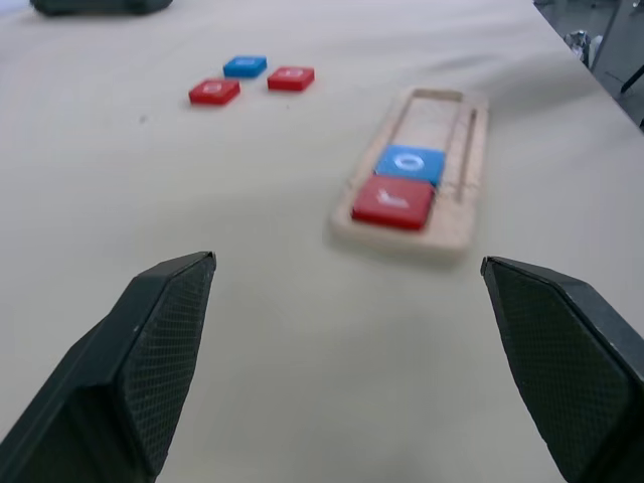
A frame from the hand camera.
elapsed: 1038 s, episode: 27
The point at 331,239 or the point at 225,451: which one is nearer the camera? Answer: the point at 225,451
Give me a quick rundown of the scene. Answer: A pale tabletop seen between two dark, textured gripper fingers. A light wooden tray on the right holds a blue tile and a red tile, and three more loose red and blue tiles sit further back on the left. Part of a dark object shows at the top left edge.
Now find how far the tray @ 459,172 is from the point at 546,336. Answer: 0.121 m
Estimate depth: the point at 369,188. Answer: 0.169 m
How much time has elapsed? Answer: 1038 seconds have elapsed.
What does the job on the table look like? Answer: Placing coloured tiles into a holder
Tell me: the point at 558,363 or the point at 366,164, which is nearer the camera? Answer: the point at 558,363
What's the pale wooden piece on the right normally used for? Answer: Holding small pieces in place
